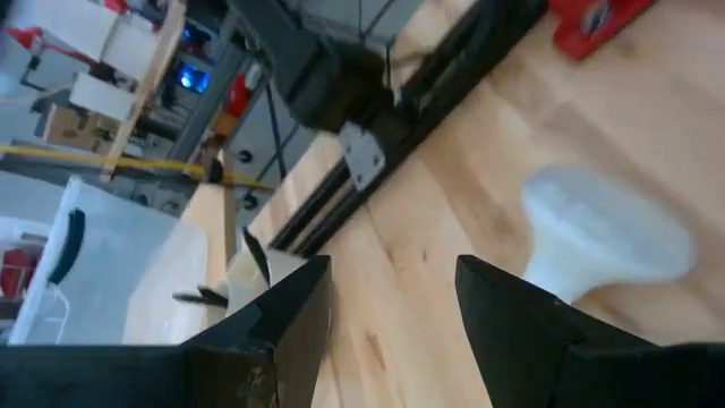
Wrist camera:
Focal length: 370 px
tool tip to the lightbulb at pixel (615, 244) along axis: 84 mm
the lightbulb at pixel (615, 244) L-R distance from jaws: Right 127 mm
